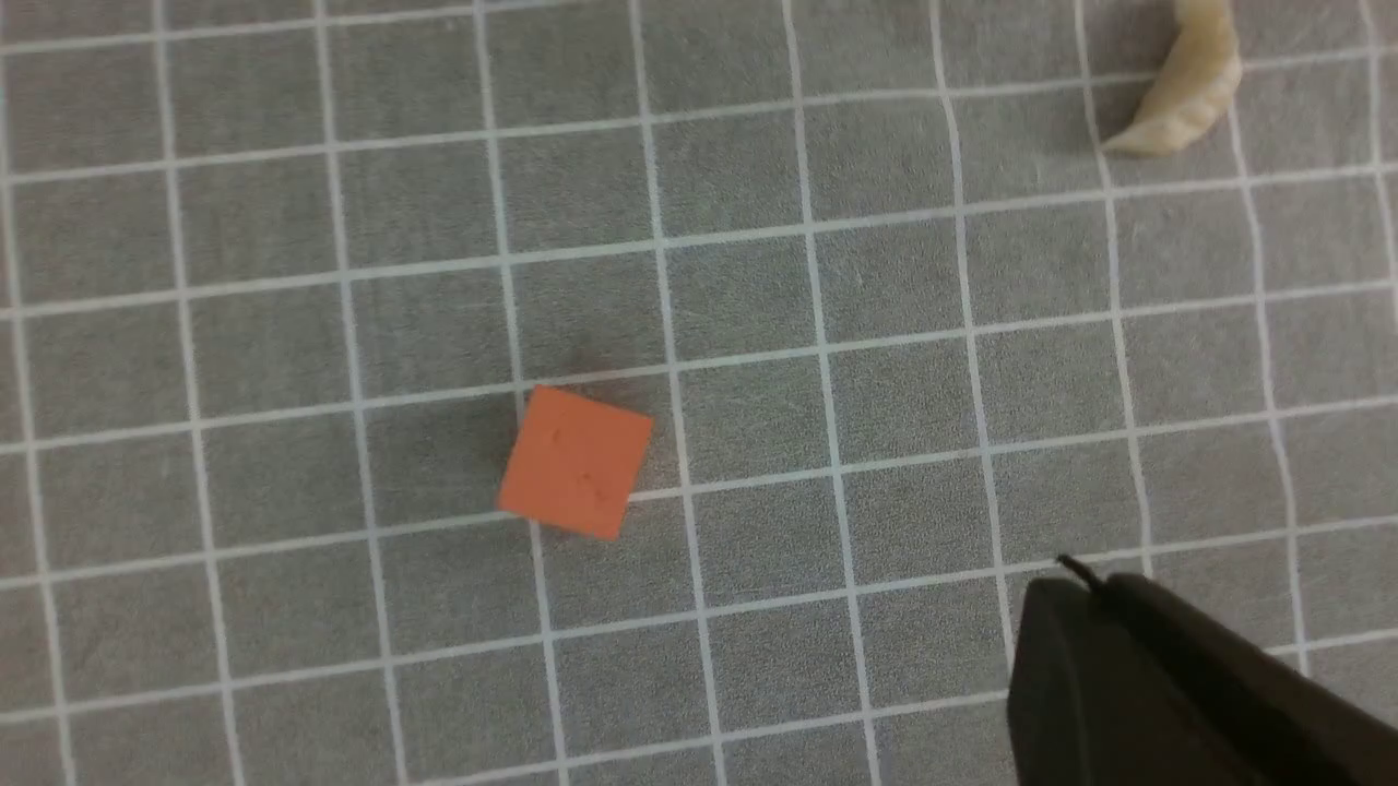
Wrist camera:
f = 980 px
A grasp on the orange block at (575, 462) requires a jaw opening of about 4 cm.
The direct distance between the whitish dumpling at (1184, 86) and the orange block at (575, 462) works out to 23 cm.
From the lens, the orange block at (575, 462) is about 28 cm away.
